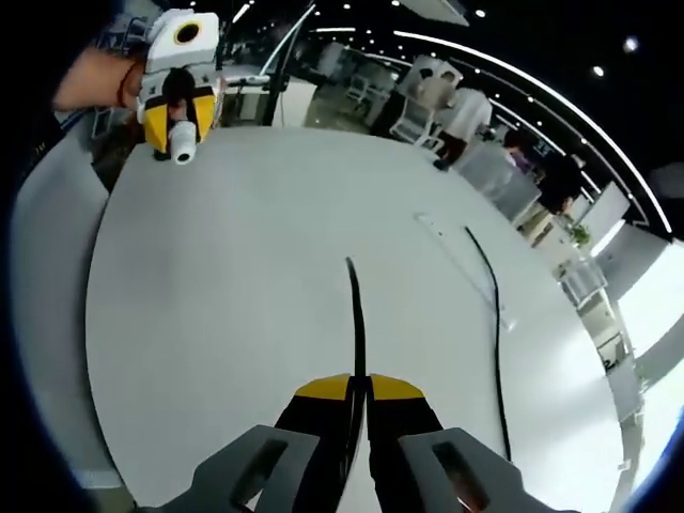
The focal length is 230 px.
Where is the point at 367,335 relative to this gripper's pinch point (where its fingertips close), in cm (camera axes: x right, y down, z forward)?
(1.3, 1.3, 11.5)

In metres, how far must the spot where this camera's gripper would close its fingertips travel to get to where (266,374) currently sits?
0.102

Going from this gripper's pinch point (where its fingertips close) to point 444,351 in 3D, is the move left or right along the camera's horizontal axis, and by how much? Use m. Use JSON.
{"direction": "right", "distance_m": 0.115}

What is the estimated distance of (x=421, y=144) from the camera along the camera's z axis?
2.257 metres

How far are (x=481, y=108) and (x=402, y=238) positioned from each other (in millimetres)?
2916

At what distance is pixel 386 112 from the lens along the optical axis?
269.5cm

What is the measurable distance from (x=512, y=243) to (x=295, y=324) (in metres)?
0.744

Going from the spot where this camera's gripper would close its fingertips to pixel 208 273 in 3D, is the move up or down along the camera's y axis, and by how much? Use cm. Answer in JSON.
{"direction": "up", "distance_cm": 5.5}

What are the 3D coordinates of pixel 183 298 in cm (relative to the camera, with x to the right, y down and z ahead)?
(-17.5, 3.3, 18.6)

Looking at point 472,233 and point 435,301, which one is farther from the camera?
point 472,233

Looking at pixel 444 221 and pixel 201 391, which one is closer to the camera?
pixel 201 391

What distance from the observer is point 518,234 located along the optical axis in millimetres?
740

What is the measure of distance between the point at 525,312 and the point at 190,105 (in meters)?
0.636

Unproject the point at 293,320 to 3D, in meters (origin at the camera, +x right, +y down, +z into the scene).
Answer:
(-0.060, 0.055, 0.222)

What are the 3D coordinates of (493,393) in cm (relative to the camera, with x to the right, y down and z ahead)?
(20.0, 18.0, 23.6)

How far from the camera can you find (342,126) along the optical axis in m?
3.051

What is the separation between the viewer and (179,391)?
0.131 meters

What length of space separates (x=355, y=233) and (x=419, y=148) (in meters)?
0.864

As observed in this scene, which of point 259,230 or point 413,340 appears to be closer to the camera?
point 413,340

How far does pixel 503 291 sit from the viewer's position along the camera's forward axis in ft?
1.347

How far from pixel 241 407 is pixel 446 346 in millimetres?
248

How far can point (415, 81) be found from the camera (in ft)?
7.249

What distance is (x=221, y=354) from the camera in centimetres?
17.2

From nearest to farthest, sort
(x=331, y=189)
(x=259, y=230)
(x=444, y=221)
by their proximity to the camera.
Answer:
(x=259, y=230), (x=331, y=189), (x=444, y=221)

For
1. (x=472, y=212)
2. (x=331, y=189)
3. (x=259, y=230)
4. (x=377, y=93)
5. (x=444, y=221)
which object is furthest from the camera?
(x=377, y=93)

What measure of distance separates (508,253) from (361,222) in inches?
18.82

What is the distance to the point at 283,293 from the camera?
0.238 m
